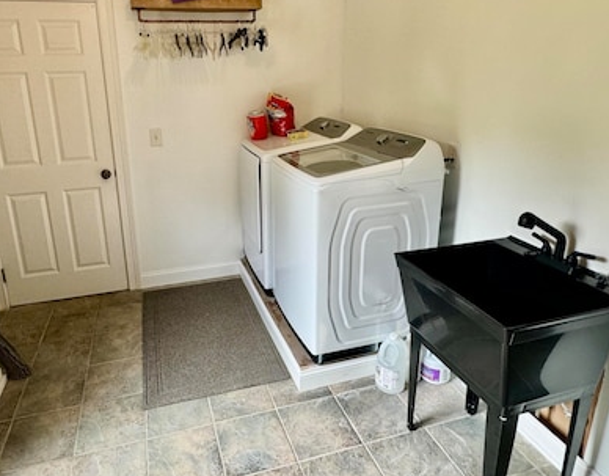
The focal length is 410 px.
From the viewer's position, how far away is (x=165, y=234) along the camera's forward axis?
2739mm

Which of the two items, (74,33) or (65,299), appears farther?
(65,299)

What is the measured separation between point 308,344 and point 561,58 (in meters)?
1.50

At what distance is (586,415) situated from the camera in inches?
61.0

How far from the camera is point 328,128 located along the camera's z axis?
2.51 m

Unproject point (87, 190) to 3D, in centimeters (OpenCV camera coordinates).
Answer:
(-140, -30, 243)

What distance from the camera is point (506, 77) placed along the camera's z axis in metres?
1.68

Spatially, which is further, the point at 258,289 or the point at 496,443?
the point at 258,289

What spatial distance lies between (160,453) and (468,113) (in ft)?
6.22

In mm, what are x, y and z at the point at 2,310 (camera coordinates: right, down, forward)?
(-1953, 469, 2421)

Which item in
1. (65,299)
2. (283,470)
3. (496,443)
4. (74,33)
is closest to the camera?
(496,443)

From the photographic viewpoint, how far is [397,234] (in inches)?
77.6

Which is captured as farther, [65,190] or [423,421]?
[65,190]

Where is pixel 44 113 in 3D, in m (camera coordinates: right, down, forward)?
(-1.55, -0.74, 2.17)

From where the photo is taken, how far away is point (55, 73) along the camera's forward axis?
2111mm

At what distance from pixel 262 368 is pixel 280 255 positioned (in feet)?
1.89

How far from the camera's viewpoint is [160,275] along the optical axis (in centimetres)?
281

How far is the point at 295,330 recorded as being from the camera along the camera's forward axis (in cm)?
221

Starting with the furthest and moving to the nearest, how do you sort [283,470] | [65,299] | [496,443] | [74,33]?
[65,299] → [74,33] → [283,470] → [496,443]

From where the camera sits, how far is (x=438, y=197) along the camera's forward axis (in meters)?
1.97

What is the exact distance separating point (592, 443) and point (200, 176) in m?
2.24

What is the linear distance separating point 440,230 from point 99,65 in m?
2.10

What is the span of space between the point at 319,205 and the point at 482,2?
1045 mm
